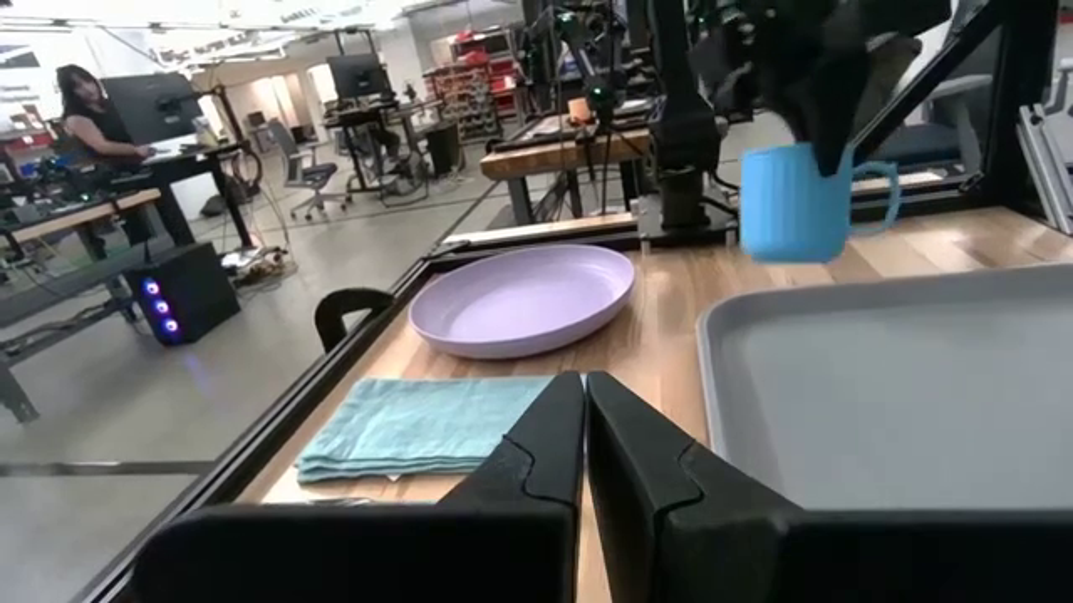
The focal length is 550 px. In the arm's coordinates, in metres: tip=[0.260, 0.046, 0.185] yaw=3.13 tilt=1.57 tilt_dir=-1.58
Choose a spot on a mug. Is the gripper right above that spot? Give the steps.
Mug: pixel (795, 201)
Spot straight below the gripper: below the picture
Error right in the picture ≈ 0.181 m
Error up in the picture ≈ 0.332 m
Picture right, in the arm's axes = (cos(yaw), sin(yaw)) = (cos(3.13), sin(3.13)) = (-1.000, 0.012)
Picture up, in the arm's axes = (-sin(yaw), cos(yaw)) = (-0.012, -1.000)
Move = error right × picture right + error up × picture up = 0.181 × (-1.000, 0.012) + 0.332 × (-0.012, -1.000) = (-0.185, -0.330) m
New position = tip + move = (0.260, 0.046) + (-0.185, -0.330) = (0.075, -0.284) m
Distance to move = √((-0.185)² + (-0.330)²) = 0.378 m
Lined up (within 0.02 m)? 0.378 ≥ 0.02, so no
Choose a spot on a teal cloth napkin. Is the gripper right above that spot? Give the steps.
Teal cloth napkin: pixel (411, 426)
Spot straight below the gripper: below the picture
Error right in the picture ≈ -0.156 m
Error up in the picture ≈ 0.293 m
Picture right, in the arm's axes = (cos(yaw), sin(yaw)) = (cos(3.13), sin(3.13)) = (-1.000, 0.012)
Picture up, in the arm's axes = (-sin(yaw), cos(yaw)) = (-0.012, -1.000)
Move = error right × picture right + error up × picture up = -0.156 × (-1.000, 0.012) + 0.293 × (-0.012, -1.000) = (0.152, -0.295) m
New position = tip + move = (0.260, 0.046) + (0.152, -0.295) = (0.412, -0.249) m
Distance to move = √(0.152² + (-0.295)²) = 0.332 m
Lined up (within 0.02 m)? 0.332 ≥ 0.02, so no
